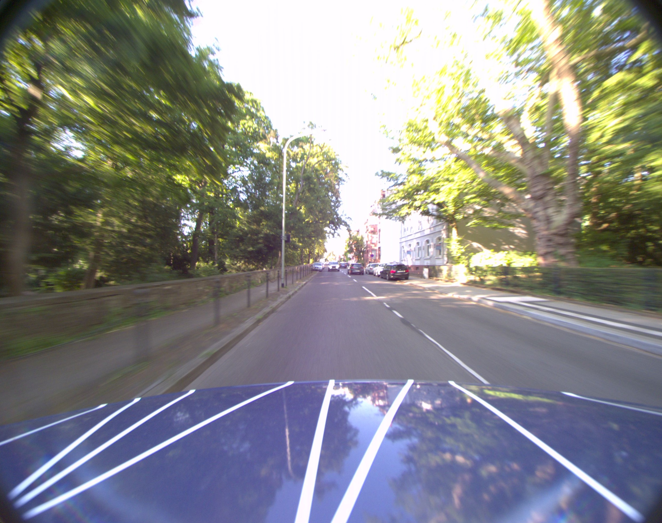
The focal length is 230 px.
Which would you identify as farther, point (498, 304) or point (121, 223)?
point (121, 223)

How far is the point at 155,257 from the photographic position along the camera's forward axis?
19241 mm

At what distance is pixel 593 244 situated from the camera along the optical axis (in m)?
13.0

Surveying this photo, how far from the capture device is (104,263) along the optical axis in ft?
53.8

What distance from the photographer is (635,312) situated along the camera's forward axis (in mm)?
6218

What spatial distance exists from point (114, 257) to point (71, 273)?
241 centimetres

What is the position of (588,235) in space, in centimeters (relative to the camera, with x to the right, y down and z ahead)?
(1470, -165, 1336)

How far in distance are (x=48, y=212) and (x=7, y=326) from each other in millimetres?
9992

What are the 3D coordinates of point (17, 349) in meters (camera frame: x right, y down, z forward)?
(-4.55, 1.23, 3.36)

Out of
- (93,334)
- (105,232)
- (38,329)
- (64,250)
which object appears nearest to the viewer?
(38,329)

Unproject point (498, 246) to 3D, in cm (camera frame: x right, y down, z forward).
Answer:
(1484, -153, 2079)

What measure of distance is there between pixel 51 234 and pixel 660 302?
2115cm

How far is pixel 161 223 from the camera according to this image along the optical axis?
64.0ft

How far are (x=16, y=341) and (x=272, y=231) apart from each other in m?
13.0

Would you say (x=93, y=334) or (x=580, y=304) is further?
(x=580, y=304)

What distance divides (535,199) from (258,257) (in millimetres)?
15715

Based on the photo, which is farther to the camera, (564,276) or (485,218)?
(485,218)

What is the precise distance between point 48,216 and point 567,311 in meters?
19.3

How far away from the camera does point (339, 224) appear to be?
3242 centimetres

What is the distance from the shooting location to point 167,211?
17.1 metres

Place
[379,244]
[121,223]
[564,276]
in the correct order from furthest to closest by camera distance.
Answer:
[379,244] → [121,223] → [564,276]

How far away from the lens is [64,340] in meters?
3.92

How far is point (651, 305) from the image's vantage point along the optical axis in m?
6.25
